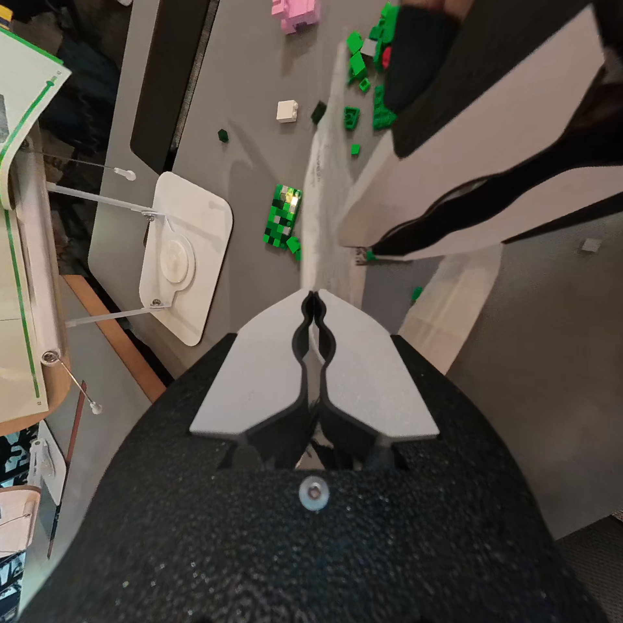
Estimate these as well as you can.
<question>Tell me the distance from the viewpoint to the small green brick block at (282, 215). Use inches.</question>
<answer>11.4 in</answer>
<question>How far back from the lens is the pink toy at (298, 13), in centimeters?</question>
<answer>24.1 cm</answer>
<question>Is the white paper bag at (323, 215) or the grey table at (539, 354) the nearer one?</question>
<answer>the white paper bag</answer>
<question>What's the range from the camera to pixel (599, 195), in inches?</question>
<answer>3.4 in</answer>
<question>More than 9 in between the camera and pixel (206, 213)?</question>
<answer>yes</answer>
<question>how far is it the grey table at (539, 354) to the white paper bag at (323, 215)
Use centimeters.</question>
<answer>20.0 cm</answer>
